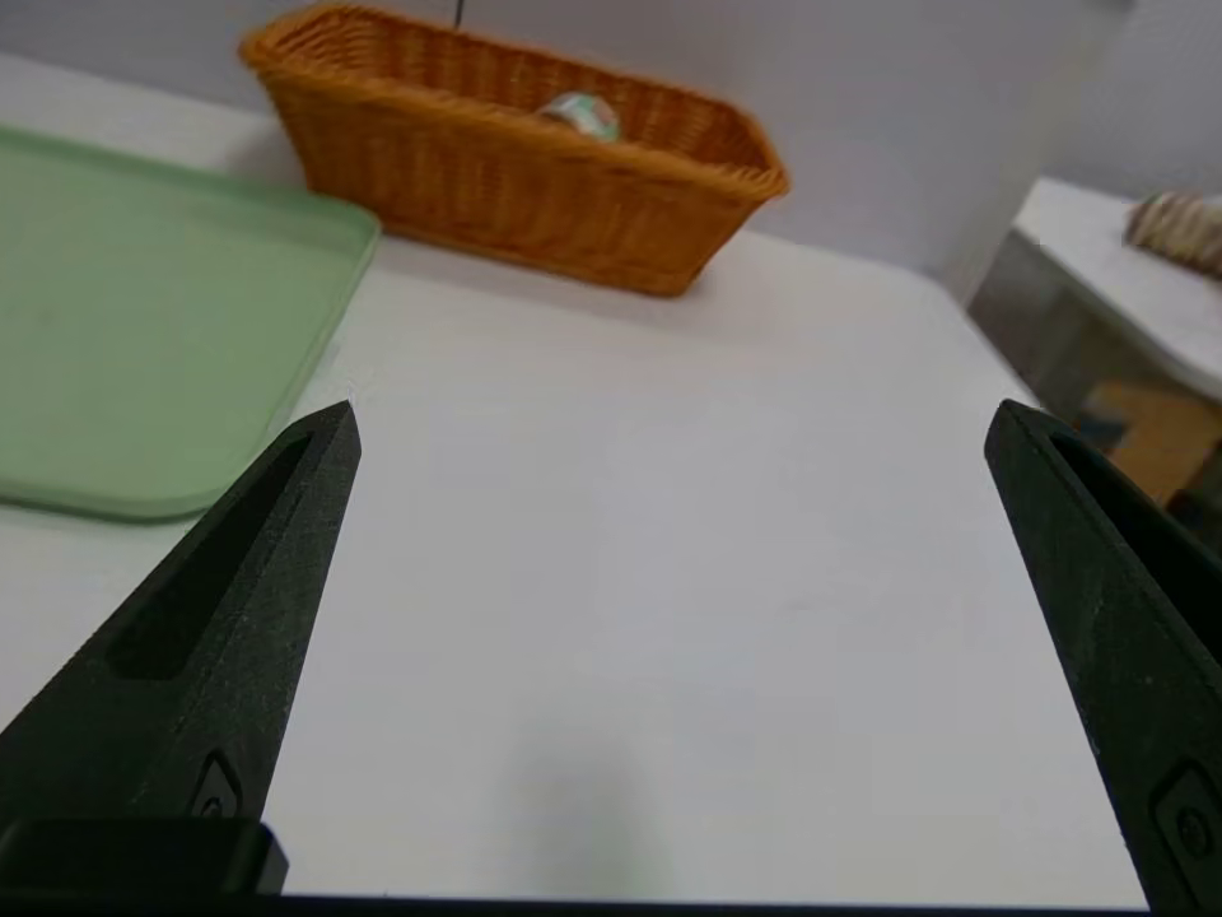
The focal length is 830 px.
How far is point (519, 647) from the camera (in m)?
0.25
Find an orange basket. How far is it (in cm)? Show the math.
Position in the image: (407, 99)
Opposite edges: (268, 92), (751, 212)
Apparent span = sqrt((751 - 268)^2 + (212 - 92)^2) = 498 px
Physical span ≈ 25.1 cm
Distance = focal length * physical span / apparent span = 830 * 25.1 / 498 = 41.8 cm
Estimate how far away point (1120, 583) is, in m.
0.09
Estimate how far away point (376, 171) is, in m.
0.44
